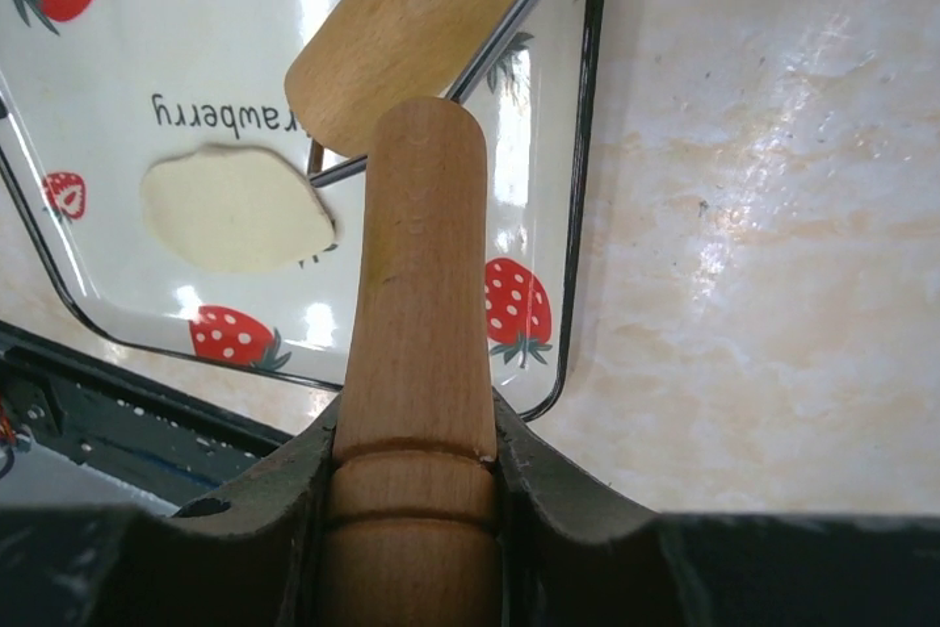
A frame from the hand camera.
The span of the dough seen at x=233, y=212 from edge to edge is 7 cm.
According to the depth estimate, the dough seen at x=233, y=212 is 32 cm from the camera.
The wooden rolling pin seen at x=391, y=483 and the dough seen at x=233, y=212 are 27 cm apart.
